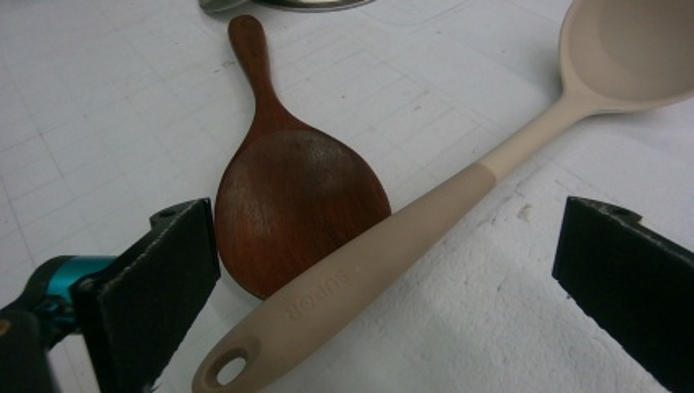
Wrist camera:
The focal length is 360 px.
Which of the surface at [675, 85] and the beige spoon at [457, 197] is the camera farther from?
Answer:
the surface at [675, 85]
Which lies at a shorter distance from the camera: the surface at [449, 316] or the surface at [112, 228]?
Answer:
the surface at [449, 316]
How far is the dark wooden paddle at [292, 197] from where the picture was taken? Report lengths in centimetres.
Answer:
15.5 cm
